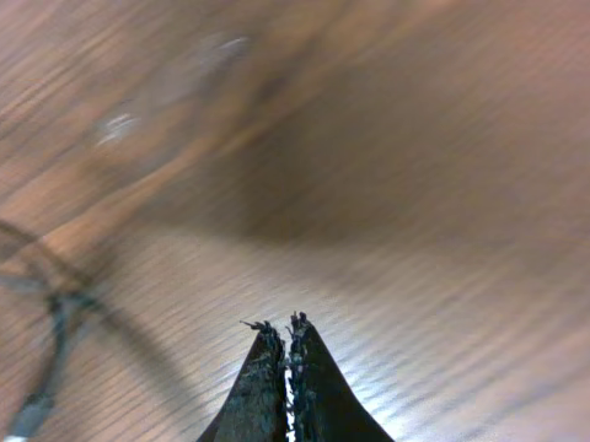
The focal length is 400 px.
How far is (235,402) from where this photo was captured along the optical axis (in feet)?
0.214

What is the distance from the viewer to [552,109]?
0.179 m

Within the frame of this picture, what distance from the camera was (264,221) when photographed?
185 millimetres

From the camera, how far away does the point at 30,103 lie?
196 millimetres

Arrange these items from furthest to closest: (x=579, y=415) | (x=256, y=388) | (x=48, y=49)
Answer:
(x=48, y=49) > (x=579, y=415) > (x=256, y=388)

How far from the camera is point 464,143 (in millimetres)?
181

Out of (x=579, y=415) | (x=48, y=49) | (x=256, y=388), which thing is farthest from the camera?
(x=48, y=49)

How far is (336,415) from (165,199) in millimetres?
150

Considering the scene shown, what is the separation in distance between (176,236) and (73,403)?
0.312 feet

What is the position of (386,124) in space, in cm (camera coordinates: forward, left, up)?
(18.3, -4.1, 4.4)

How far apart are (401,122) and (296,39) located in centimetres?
6.3

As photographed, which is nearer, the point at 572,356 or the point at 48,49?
the point at 572,356

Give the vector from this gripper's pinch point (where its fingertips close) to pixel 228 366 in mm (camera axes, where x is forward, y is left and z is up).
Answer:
(87, 26, -33)

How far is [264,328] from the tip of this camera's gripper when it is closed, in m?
0.088

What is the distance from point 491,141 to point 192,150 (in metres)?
0.136

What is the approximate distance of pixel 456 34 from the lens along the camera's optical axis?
0.602 ft

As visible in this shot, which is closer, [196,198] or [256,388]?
[256,388]

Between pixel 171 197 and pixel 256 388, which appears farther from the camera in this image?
pixel 171 197

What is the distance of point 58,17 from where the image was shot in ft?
0.649

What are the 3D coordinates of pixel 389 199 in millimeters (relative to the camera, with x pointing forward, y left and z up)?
(181, -42, 10)

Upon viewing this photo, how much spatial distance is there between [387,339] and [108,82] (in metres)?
0.181

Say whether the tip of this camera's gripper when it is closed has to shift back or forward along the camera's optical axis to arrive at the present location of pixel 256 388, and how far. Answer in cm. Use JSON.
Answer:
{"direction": "back", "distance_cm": 2.5}

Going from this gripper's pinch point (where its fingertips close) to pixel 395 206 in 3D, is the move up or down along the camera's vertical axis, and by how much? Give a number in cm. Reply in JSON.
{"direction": "up", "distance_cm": 4.1}

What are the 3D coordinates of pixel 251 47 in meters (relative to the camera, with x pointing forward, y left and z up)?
(0.190, 0.021, 0.084)

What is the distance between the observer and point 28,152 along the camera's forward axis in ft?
0.638

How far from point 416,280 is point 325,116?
8.5 cm

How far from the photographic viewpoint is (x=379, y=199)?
0.596ft
